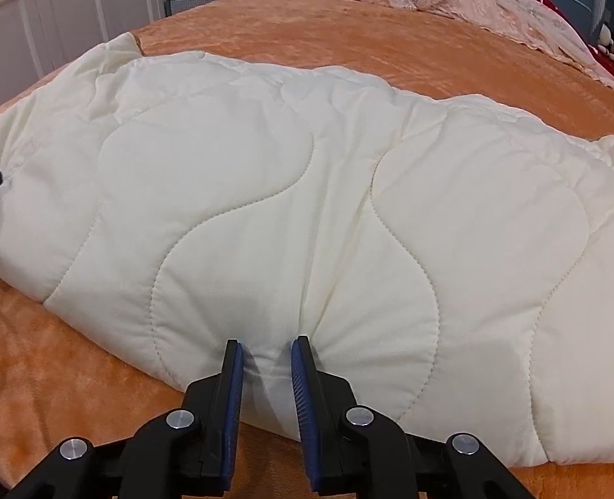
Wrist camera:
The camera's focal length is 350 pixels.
- Camera-to-point at (172, 385) range? Tell me briefly.
- Looks like 4.9 inches.
- Does the point at (116, 339) or the point at (480, 27) sit farther from the camera? Tell me briefly.
- The point at (480, 27) lies farther out.
- In this photo, does the point at (199, 336) lie less than 10 inches from the point the shot was taken from? (Y/N)
- Y.
- What depth would a depth sensor at the camera report for the point at (365, 157)? Tell me briefly.
- It's about 5.7 inches away.
- The point at (440, 272) — depth? Tell me briefly.
- The depth is 4.7 inches.
- What's the distance from my viewpoint to the point at (29, 317)? Tell me briefly.
- Roughly 5.4 inches.
